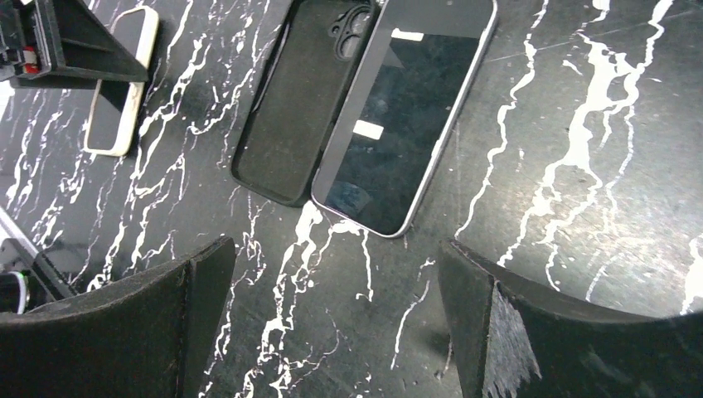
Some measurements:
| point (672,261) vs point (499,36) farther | Point (499,36) |
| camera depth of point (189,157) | 30.8 cm |
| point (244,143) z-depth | 27.3 cm |
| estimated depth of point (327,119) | 24.0 cm |
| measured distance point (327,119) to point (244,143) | 7.4 cm |
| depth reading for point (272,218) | 25.5 cm |
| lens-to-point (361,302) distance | 21.5 cm |
